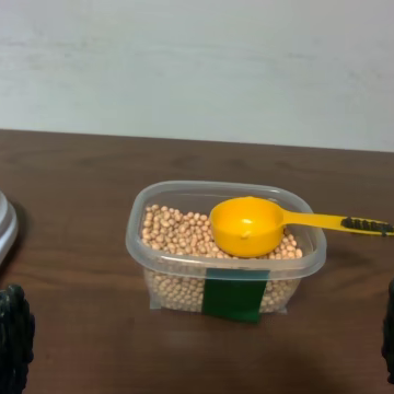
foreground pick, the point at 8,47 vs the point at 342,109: The point at 8,47
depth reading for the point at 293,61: 0.562 meters
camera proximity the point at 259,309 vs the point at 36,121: The point at 259,309
